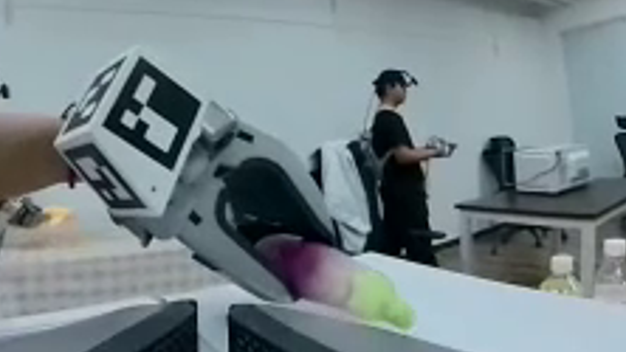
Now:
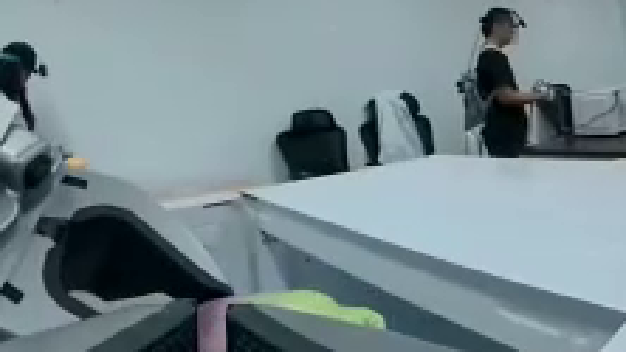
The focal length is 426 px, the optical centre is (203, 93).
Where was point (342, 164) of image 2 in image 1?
hidden
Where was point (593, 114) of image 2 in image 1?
[534, 172]
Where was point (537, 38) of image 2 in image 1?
[483, 91]
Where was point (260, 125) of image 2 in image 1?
hidden
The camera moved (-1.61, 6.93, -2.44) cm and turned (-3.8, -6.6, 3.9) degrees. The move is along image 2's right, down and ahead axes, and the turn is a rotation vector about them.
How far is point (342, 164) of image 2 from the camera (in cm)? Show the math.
Same point in image 1: hidden, so can't triangulate
Depth ≈ 288.3 cm
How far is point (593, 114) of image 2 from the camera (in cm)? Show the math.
Same point in image 1: (534, 172)
Lens distortion: too large to triangulate
Depth ≈ 188.0 cm
